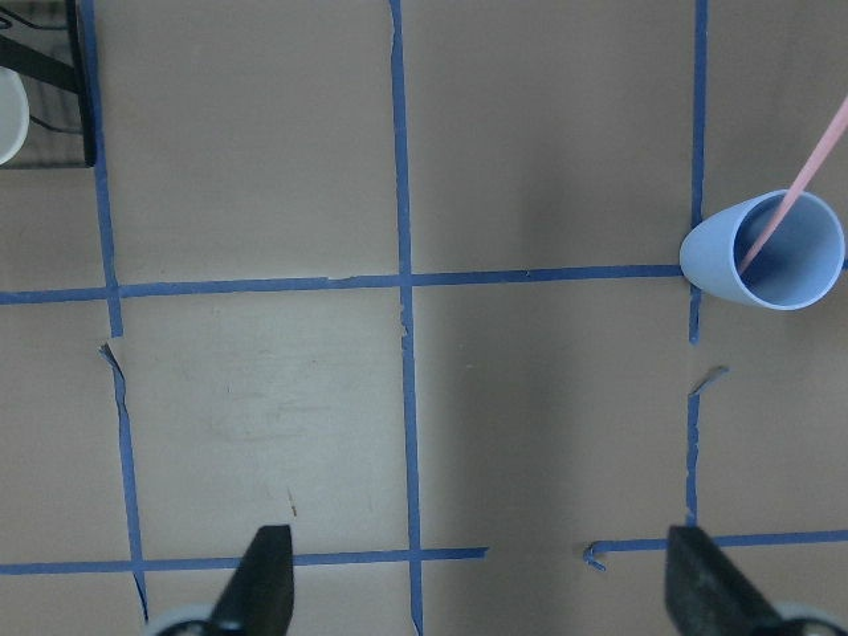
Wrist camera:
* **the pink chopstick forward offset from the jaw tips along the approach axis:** 23.3 cm
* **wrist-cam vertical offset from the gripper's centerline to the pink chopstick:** 11.8 cm up
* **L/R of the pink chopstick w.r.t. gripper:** Right
